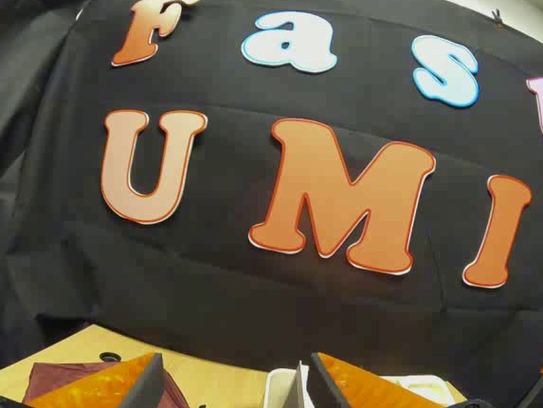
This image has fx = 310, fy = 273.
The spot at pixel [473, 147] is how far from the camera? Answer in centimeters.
The depth is 57.1 centimeters.
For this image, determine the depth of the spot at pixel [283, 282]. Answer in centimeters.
The depth is 65.9 centimeters.
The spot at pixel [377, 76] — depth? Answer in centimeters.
Somewhere near 61.1 centimeters.
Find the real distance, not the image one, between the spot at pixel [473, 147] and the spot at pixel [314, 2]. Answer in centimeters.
My estimate is 55.2 centimeters.
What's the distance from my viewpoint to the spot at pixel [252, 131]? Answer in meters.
I'd estimate 0.643 meters.
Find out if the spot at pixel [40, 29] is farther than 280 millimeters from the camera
Yes
